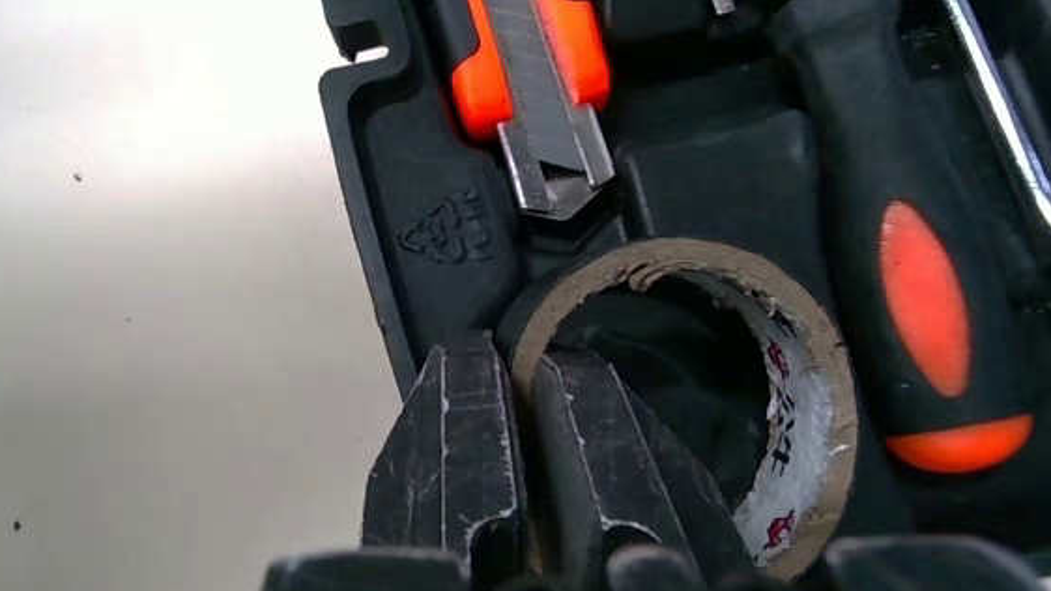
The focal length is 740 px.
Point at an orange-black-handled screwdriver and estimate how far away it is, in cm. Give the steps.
Position in the image: (922, 296)
Endpoints: (823, 200), (957, 164)
Size in the image = sqrt((957 - 823)^2 + (200 - 164)^2) = 139 px
True size ≈ 2.4 cm
Depth = focal length * true size / size in the image = 740 * 2.4 / 139 = 12.8 cm
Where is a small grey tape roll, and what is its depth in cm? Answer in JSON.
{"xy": [790, 515], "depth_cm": 10.6}
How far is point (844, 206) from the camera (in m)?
0.13
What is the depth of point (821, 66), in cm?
13.3
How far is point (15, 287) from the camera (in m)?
0.15
